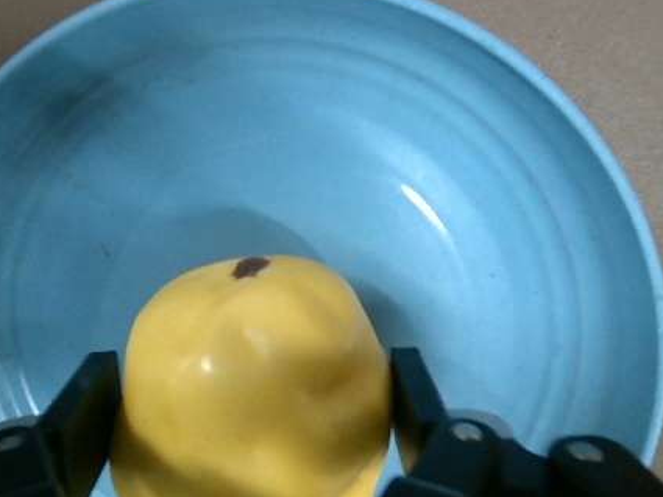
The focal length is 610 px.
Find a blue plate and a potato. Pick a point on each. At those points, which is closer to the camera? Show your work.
Blue plate: at (289, 128), depth ≈ 15.9 cm
Potato: at (253, 362), depth ≈ 12.5 cm
Compare the depths: 12.5 < 15.9
Answer: potato
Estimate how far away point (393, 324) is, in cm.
16.5
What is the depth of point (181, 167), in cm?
16.4
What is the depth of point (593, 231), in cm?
14.4
